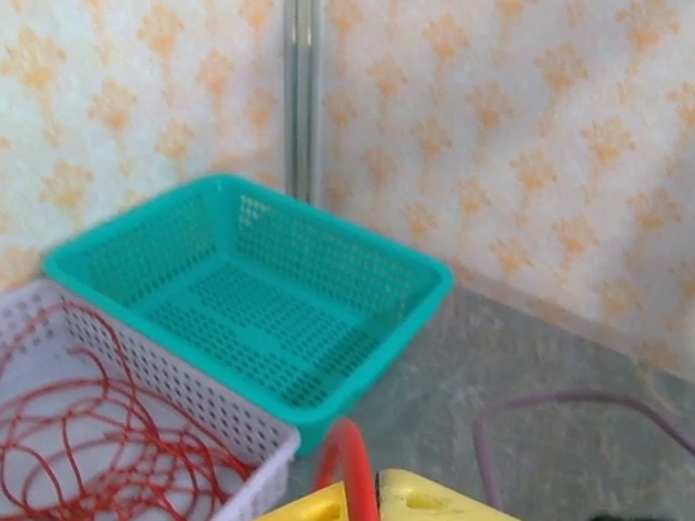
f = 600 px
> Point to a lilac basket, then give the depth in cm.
[204, 391], 52.5 centimetres
